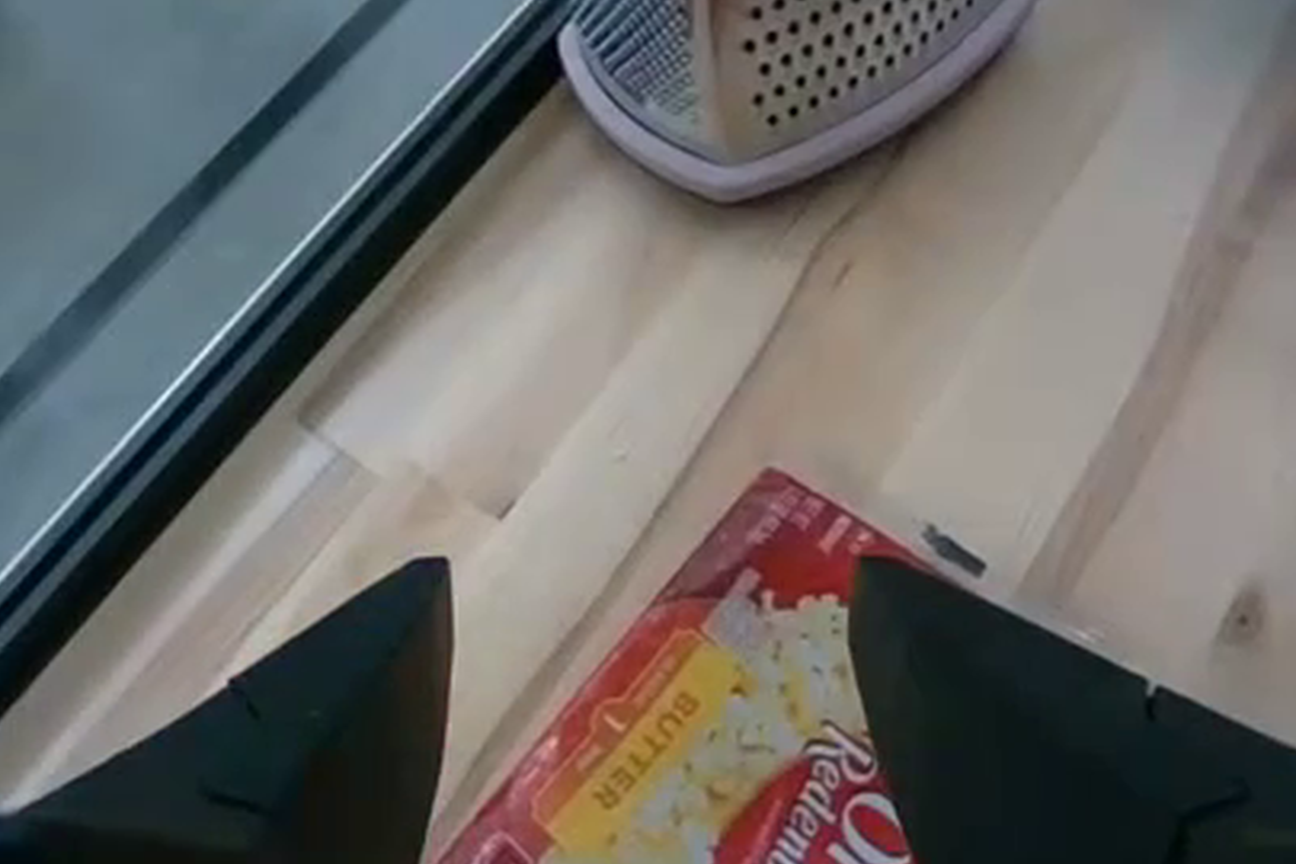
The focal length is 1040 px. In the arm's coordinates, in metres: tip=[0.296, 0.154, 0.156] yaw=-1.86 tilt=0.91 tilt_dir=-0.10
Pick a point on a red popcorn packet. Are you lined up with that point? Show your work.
Red popcorn packet: at (731, 788)
Spot straight below the gripper: (764, 826)
Gap right in the picture ≈ -0.007 m
Gap up in the picture ≈ 0.008 m
Picture right, in the arm's axes = (cos(yaw), sin(yaw)) = (cos(-1.86), sin(-1.86)) = (-0.285, -0.958)
Picture up, in the arm's axes = (-sin(yaw), cos(yaw)) = (0.958, -0.285)
Move = gap right × picture right + gap up × picture up = -0.007 × (-0.285, -0.958) + 0.008 × (0.958, -0.285) = (0.010, 0.004) m
Goal = tip + move = (0.296, 0.154) + (0.010, 0.004) = (0.306, 0.158) m
Length of the move = √(0.010² + 0.004²) = 0.011 m
Lined up (within 0.02 m)? 0.011 < 0.02, so yes
